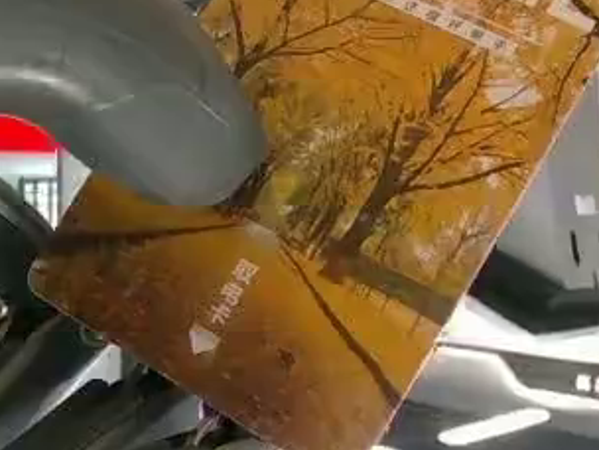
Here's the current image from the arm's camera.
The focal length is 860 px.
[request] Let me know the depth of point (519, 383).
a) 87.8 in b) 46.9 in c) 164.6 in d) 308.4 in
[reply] d) 308.4 in
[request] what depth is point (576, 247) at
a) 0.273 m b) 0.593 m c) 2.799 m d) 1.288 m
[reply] d) 1.288 m
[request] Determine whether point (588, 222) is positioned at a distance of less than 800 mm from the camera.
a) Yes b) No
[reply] b) No
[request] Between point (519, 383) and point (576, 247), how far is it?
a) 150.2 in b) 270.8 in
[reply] b) 270.8 in
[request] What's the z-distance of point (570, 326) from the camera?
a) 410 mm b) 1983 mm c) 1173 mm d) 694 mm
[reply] c) 1173 mm
